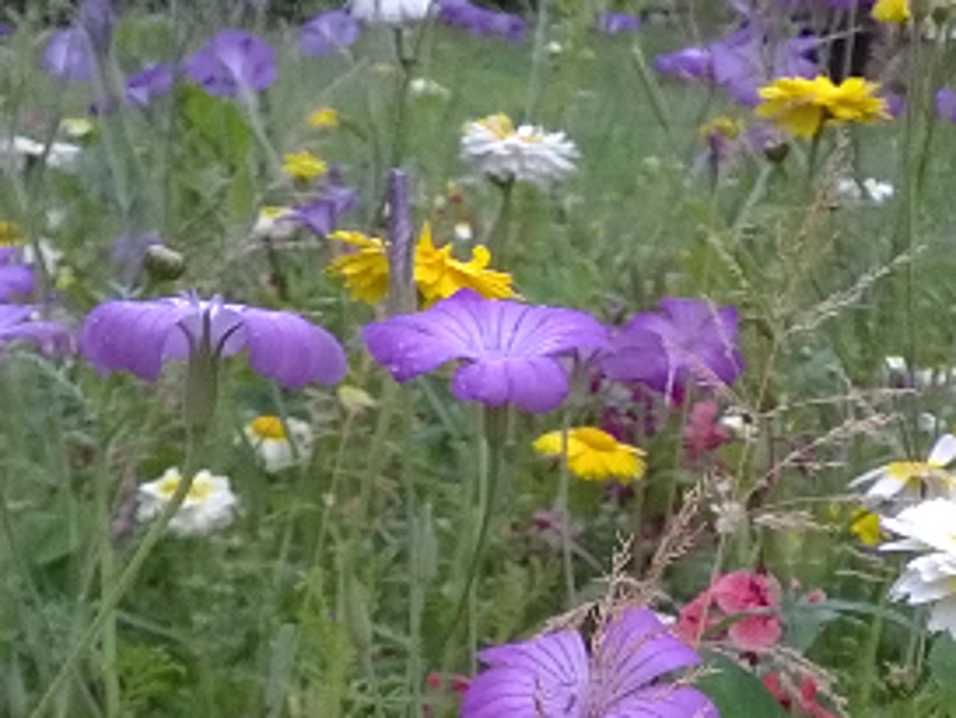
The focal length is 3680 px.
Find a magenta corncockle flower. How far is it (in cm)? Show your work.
Position in the image: (593, 702)
Edges: (463, 705), (709, 702)
Size in the image = sqrt((709 - 463)^2 + (705 - 702)^2) = 246 px
True size: about 4.6 cm
Depth = focal length * true size / size in the image = 3680 * 4.6 / 246 = 68.8 cm
